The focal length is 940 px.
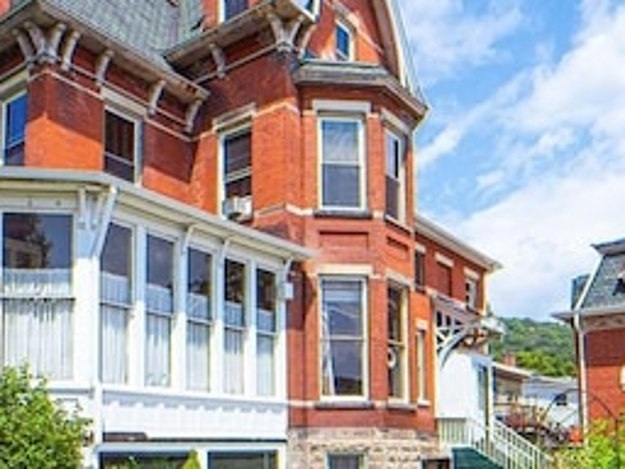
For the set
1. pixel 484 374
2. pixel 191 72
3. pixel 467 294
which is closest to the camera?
pixel 191 72

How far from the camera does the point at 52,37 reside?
16.3 meters

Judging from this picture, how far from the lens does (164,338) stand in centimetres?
1489

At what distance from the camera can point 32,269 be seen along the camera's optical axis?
43.3 ft

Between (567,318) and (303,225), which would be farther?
(567,318)

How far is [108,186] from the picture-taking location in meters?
12.9

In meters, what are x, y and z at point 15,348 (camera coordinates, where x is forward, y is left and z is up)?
(13.01, 4.17, -1.58)

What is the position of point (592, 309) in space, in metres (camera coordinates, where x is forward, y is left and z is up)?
(26.54, -7.69, -2.03)

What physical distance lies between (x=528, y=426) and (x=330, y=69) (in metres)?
12.0

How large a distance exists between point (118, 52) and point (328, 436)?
8.16 m

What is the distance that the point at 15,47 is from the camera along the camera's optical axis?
17108 mm

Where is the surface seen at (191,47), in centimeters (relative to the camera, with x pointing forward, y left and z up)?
(1916, 252, 388)

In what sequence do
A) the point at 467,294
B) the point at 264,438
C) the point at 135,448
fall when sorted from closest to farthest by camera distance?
the point at 135,448 < the point at 264,438 < the point at 467,294

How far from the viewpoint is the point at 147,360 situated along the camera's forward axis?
14403mm

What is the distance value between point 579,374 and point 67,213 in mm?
18025

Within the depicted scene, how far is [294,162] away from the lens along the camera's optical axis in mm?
18072

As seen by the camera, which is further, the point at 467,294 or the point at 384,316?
the point at 467,294

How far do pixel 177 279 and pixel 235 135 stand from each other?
16.0 ft

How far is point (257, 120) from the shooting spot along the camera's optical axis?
724 inches

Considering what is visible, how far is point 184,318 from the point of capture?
15038mm

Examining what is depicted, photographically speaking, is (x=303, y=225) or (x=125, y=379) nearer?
(x=125, y=379)

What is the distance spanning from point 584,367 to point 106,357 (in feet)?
55.3

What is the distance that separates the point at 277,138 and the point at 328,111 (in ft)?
3.83
